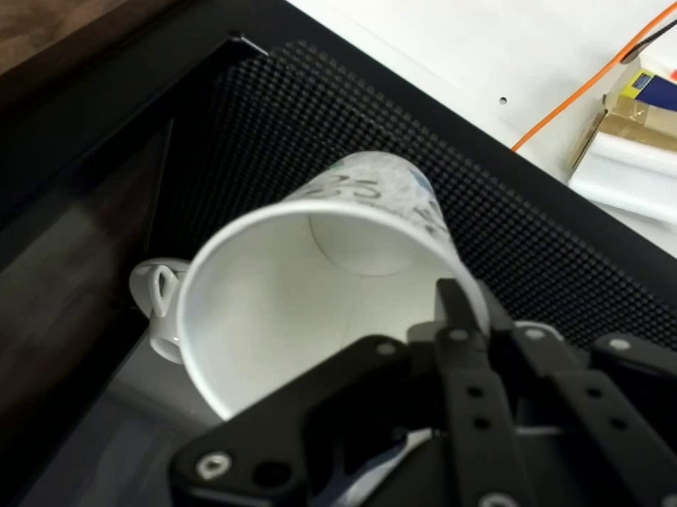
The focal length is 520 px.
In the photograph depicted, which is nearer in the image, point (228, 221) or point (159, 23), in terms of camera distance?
point (159, 23)

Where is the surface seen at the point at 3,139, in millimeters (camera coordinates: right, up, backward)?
(-105, 36, -169)

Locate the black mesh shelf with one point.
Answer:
(515, 239)

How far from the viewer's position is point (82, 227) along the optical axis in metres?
0.280

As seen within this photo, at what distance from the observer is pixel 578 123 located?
2.838 feet

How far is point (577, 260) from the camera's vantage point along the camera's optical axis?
0.868 ft

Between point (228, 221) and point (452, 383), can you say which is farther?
point (228, 221)

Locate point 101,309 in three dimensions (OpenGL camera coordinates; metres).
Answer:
(-0.180, -0.043, -0.406)

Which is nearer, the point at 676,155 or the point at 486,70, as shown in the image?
the point at 676,155

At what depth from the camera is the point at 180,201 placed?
334 mm

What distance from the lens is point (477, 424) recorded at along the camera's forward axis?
0.285ft

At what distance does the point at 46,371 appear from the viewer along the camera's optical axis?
36.9cm

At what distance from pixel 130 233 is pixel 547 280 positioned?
27.0 cm

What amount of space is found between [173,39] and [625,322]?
0.892 ft

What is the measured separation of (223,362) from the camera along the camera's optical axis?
0.182m

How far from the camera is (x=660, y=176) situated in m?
0.790

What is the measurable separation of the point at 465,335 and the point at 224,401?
0.290 ft

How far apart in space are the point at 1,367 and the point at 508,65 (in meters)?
0.834
